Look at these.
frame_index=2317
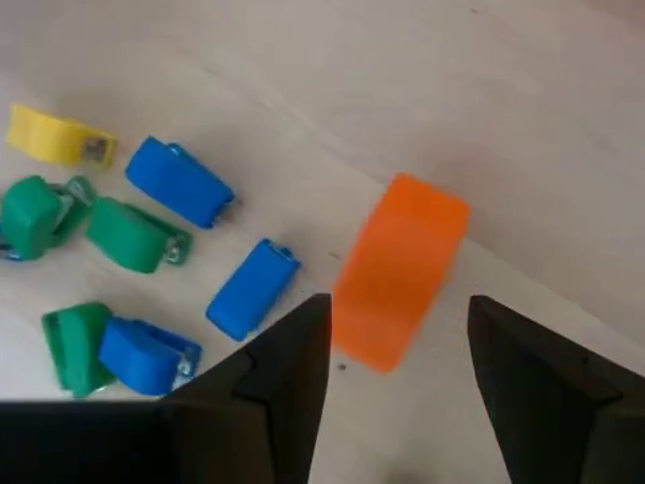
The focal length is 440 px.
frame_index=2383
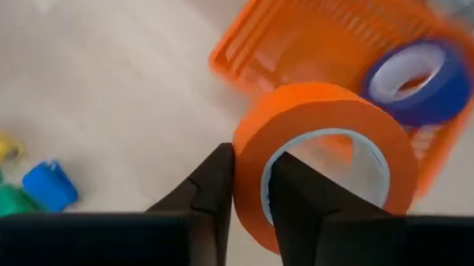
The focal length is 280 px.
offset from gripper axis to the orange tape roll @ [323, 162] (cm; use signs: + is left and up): (-7, -6)
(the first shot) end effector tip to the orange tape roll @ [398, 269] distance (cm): 1
